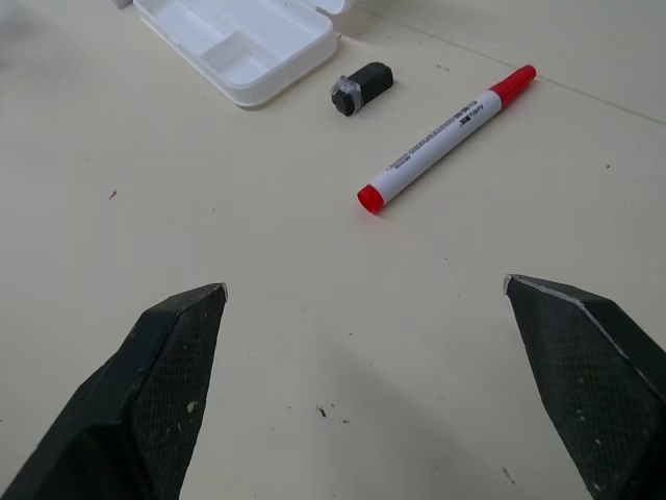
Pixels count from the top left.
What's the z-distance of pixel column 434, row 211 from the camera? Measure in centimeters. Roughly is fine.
20 cm
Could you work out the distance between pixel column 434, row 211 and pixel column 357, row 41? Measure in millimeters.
151 mm
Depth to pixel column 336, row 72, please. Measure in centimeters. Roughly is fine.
27 cm
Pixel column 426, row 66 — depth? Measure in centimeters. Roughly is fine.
26 cm
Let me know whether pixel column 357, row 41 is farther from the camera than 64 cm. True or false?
false
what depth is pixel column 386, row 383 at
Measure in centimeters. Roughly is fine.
16 cm
